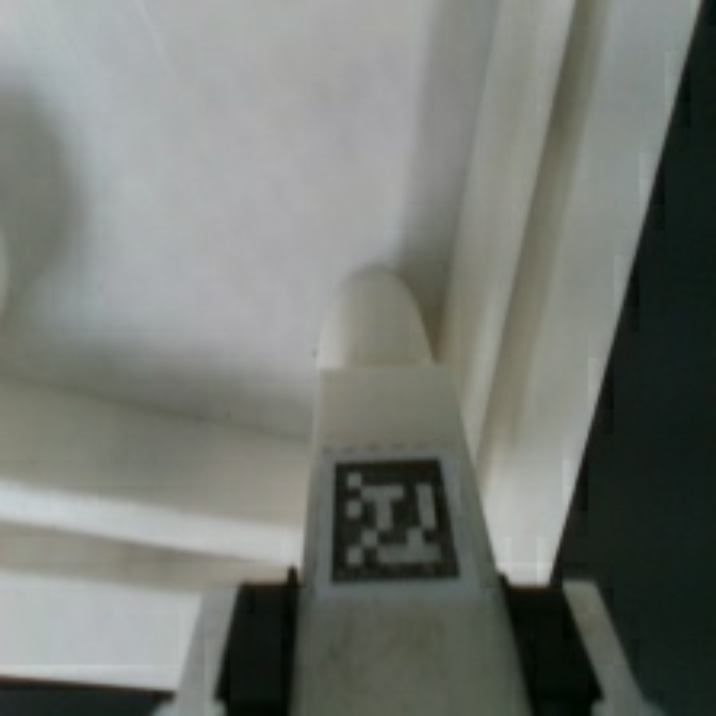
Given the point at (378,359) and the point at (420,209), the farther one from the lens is the point at (420,209).
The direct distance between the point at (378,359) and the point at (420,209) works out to 0.036 m.
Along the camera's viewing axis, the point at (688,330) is 0.166 m out.
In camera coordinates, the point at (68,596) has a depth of 0.133 m.
